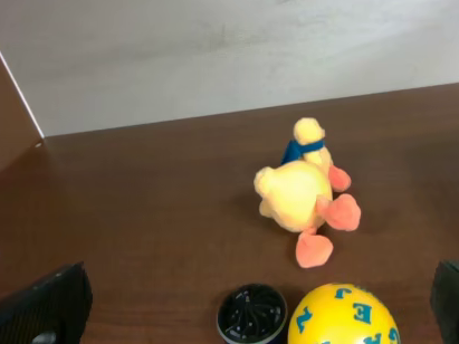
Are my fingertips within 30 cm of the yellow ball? Yes.
